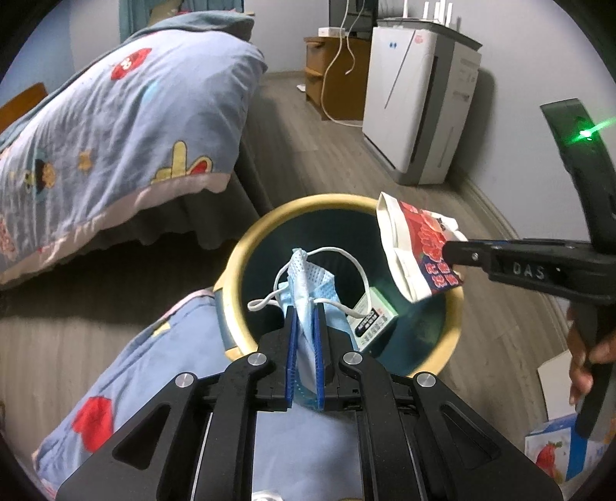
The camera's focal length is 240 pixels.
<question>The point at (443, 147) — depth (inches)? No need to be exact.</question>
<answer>about 27 inches</answer>
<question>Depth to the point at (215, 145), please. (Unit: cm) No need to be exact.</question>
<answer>about 21 centimeters</answer>
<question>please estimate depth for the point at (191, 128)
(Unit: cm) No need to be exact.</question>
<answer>about 20 centimeters</answer>
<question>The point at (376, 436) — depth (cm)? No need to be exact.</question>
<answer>about 4 centimeters</answer>
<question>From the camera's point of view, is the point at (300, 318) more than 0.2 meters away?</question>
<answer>no</answer>
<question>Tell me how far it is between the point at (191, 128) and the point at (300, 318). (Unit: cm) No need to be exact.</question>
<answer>about 21 centimeters</answer>
